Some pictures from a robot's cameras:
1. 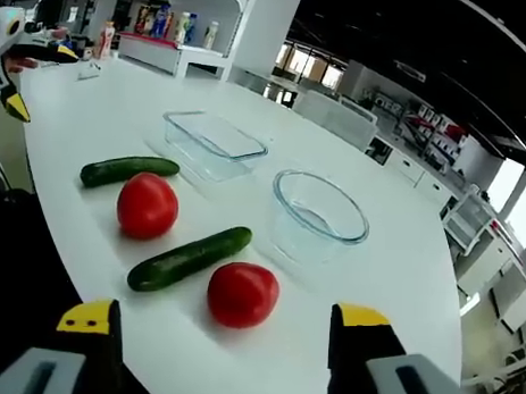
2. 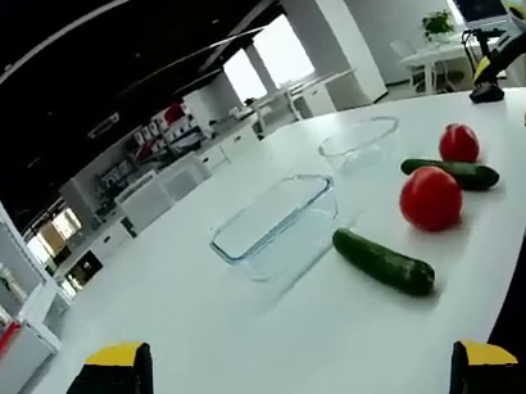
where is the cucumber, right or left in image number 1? left
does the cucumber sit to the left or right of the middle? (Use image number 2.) right
